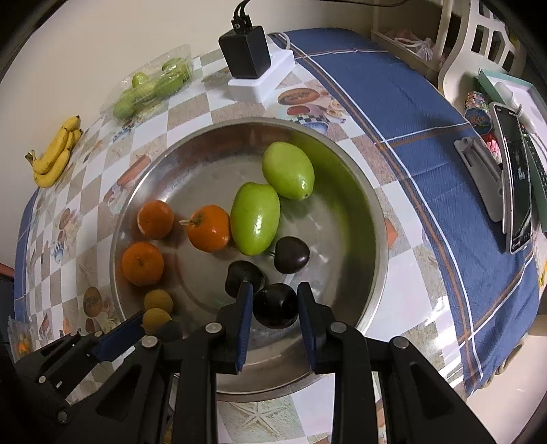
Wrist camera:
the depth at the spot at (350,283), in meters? about 0.14 meters
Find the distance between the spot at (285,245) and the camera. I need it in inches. about 6 inches
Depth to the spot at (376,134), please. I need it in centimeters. about 19 centimeters
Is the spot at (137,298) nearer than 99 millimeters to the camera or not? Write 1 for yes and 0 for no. 0
